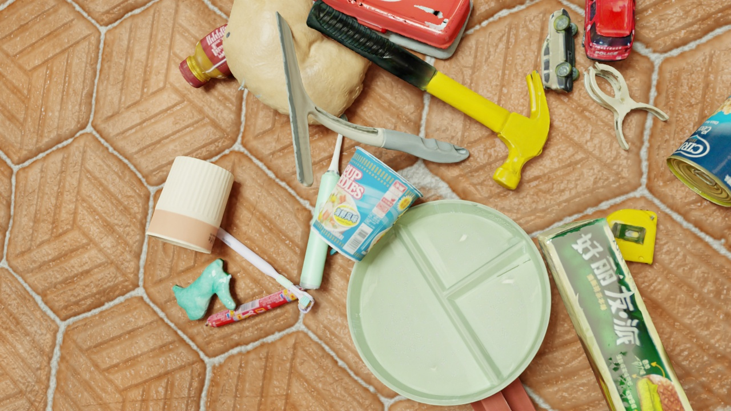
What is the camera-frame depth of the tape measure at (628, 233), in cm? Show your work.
Edges: (631, 208), (632, 261)
Physical size across the view ≈ 5.7 cm
Size in the image = √((632 − 631)² + (261 − 208)²) = 53 px
Focal length ≈ 520 px
Depth = focal length × physical size ÷ size in the image = 520 × 5.7 ÷ 53 = 55.9 cm
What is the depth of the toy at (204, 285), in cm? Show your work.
Edges: (178, 304), (231, 275)
Physical size across the view ≈ 8.1 cm
Size in the image = √((231 − 178)² + (304 − 275)²) = 60 px
Depth = focal length × physical size ÷ size in the image = 520 × 8.1 ÷ 60 = 70.2 cm
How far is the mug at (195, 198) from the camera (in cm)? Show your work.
Edges: (205, 161), (176, 245)
Physical size across the view ≈ 11.6 cm
Size in the image = √((205 − 176)² + (245 − 161)²) = 89 px
Depth = focal length × physical size ÷ size in the image = 520 × 11.6 ÷ 89 = 67.8 cm
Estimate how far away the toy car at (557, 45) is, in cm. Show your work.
Edges: (557, 10), (560, 91)
Physical size across the view ≈ 9.1 cm
Size in the image = √((560 − 557)² + (91 − 10)²) = 81 px
Depth = focal length × physical size ÷ size in the image = 520 × 9.1 ÷ 81 = 58.4 cm
